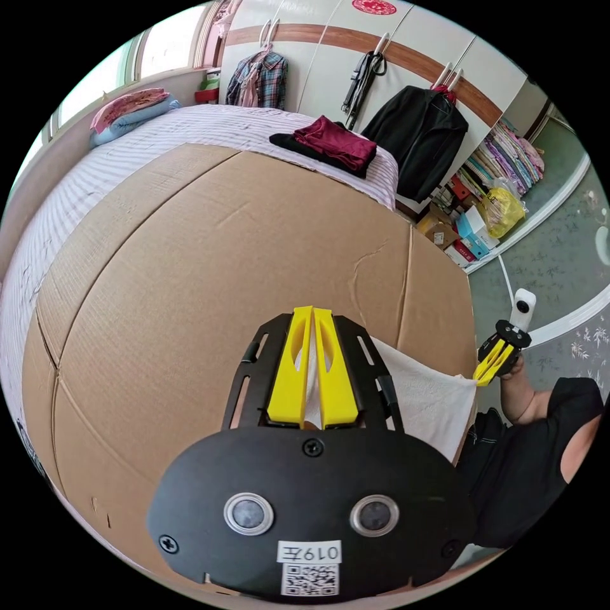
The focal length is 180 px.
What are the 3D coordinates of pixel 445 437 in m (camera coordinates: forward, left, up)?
(0.202, -0.235, -0.217)

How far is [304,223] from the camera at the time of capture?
0.979 ft

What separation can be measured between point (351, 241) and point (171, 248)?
30.2 centimetres

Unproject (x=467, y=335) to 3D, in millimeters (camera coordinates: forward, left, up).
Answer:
(309, -367, -56)

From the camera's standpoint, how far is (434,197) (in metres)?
1.89

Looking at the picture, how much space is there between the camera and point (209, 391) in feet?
0.54

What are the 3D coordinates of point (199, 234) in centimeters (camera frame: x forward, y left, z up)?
(23.6, 17.2, 12.0)

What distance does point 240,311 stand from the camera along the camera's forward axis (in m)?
0.20

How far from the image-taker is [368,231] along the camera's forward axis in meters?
0.34

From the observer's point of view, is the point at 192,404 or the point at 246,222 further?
the point at 246,222

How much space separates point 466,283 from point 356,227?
379 millimetres

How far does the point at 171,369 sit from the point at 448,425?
424 mm

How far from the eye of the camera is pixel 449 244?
2131mm

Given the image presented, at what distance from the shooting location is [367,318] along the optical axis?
24.6cm

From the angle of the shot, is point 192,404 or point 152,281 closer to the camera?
point 192,404

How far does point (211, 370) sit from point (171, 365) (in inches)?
1.96

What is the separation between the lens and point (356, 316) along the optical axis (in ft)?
0.79

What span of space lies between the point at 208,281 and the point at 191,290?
25mm

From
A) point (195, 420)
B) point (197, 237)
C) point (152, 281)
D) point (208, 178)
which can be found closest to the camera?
point (195, 420)

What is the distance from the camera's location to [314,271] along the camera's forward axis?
0.824 ft

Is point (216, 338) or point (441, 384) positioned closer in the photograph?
point (216, 338)

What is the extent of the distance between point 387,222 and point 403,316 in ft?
0.80

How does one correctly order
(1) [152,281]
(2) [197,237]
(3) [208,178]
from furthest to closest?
1. (3) [208,178]
2. (2) [197,237]
3. (1) [152,281]
